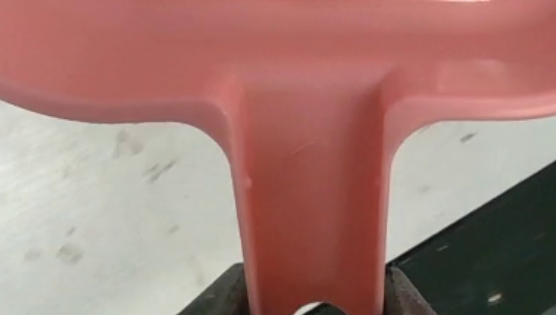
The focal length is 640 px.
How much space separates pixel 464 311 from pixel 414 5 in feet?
1.282

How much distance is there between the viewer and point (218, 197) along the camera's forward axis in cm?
34.9

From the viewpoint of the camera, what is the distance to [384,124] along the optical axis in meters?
0.100

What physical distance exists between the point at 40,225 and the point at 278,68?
0.791ft

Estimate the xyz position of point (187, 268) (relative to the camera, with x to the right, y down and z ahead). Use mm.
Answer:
(-48, 61, 351)

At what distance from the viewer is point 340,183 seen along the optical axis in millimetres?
104

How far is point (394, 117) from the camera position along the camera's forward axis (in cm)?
9.9

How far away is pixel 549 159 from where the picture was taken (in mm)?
464

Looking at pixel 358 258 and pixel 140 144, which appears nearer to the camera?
pixel 358 258

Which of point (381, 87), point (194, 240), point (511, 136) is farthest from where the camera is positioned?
point (511, 136)

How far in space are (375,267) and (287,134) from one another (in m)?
0.028

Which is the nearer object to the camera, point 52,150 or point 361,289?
point 361,289

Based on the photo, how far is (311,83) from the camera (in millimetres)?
100

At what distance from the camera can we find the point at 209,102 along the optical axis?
99 mm

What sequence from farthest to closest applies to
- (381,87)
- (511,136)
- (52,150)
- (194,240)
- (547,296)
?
1. (547,296)
2. (511,136)
3. (194,240)
4. (52,150)
5. (381,87)

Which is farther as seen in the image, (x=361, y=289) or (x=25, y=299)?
(x=25, y=299)

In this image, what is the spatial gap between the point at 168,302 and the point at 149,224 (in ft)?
0.159

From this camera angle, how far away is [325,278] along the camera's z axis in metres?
0.110

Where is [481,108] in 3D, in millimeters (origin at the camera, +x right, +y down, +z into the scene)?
(32, -8, 97)

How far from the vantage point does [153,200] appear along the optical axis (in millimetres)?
332

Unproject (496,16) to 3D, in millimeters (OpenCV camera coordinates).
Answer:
(39, -25, 113)

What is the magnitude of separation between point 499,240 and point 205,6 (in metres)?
0.395

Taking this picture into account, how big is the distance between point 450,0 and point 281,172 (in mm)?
45
